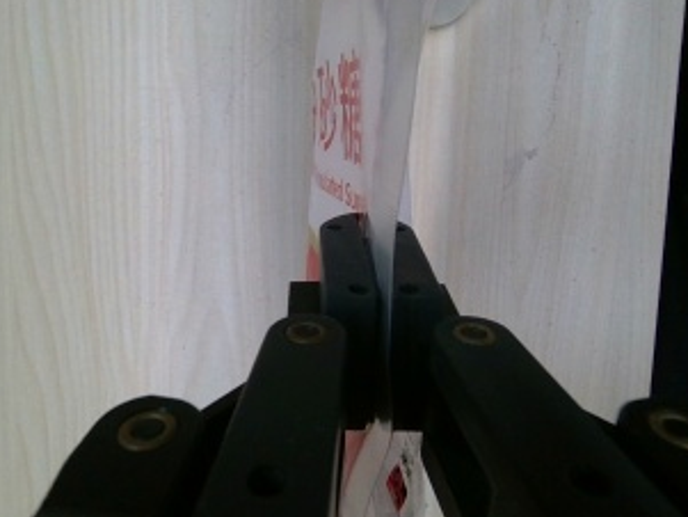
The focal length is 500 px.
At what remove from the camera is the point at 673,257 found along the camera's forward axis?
0.333 meters

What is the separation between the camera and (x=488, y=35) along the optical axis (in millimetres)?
258

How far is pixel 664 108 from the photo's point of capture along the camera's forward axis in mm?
249

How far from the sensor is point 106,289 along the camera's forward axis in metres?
0.299

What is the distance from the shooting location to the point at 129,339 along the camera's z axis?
0.300 m

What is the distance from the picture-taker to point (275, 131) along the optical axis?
277 millimetres

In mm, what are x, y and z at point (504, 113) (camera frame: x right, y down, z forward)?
(83, -75, 260)

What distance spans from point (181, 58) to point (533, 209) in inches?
8.38

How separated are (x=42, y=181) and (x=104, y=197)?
0.043 metres

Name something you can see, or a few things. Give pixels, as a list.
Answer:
- bag [348, 110]

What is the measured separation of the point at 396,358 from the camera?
84mm

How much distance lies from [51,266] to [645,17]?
358 mm

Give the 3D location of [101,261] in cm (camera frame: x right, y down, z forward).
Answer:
(-14.8, 0.2, 29.8)

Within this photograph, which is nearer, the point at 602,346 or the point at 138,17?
the point at 602,346

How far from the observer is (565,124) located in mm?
256

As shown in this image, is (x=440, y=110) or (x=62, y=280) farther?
(x=62, y=280)

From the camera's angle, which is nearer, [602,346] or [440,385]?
[440,385]

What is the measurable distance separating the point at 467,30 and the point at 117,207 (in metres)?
0.221
